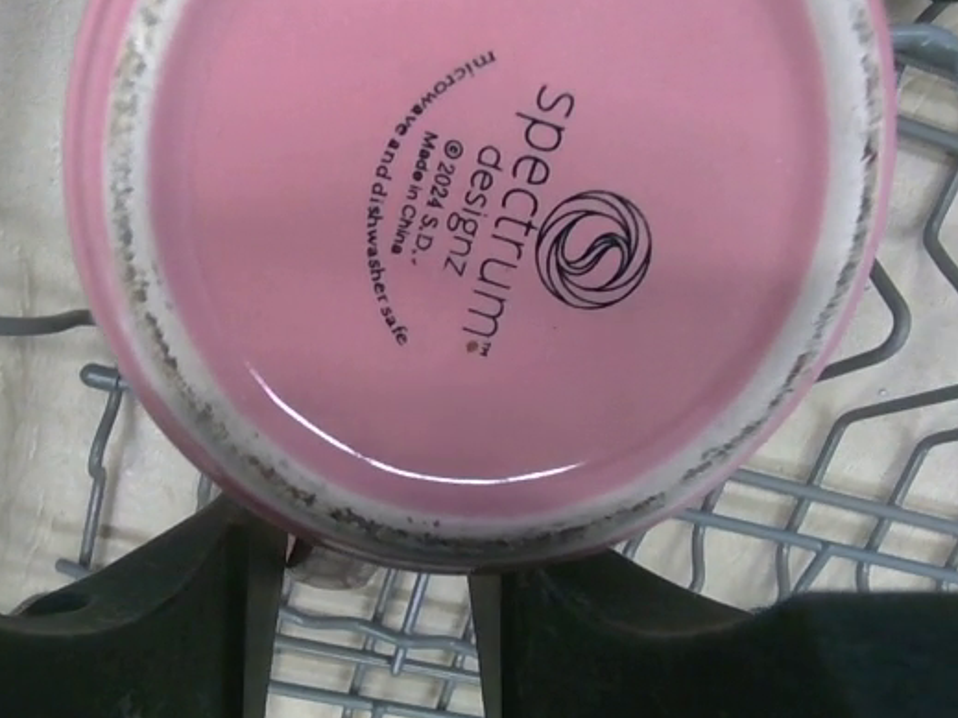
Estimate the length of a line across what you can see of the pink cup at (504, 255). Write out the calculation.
Actual size ~ 8.5 cm
Endpoints: (76, 255), (872, 255)
Size in pixels = 872 - 76 = 796 px
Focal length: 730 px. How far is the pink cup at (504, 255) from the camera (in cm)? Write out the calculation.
Depth = focal length * actual size / size in pixels = 730 * 8.5 / 796 = 7.8 cm
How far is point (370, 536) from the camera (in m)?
0.084
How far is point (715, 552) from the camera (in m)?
0.226
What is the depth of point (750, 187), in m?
0.076
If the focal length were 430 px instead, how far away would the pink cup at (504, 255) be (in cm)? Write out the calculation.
Depth = focal length * actual size / size in pixels = 430 * 8.5 / 796 = 4.6 cm
